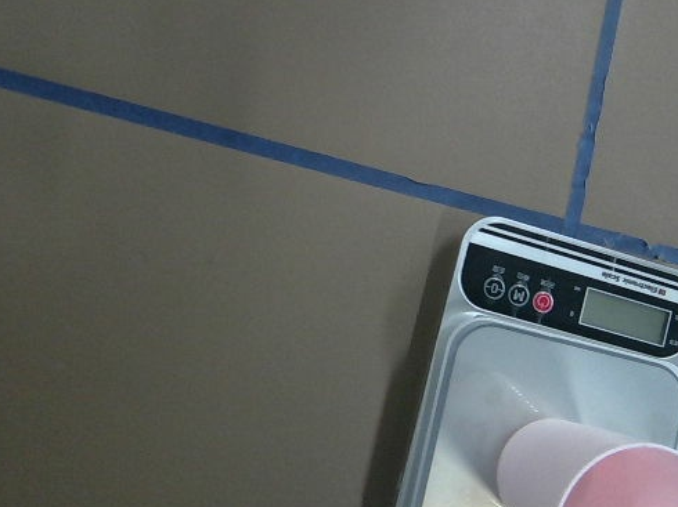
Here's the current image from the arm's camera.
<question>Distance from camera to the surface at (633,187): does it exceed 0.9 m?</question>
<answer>no</answer>
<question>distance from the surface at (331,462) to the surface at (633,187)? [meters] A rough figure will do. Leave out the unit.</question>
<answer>0.24</answer>
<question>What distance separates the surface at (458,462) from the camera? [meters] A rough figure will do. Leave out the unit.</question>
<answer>0.34</answer>
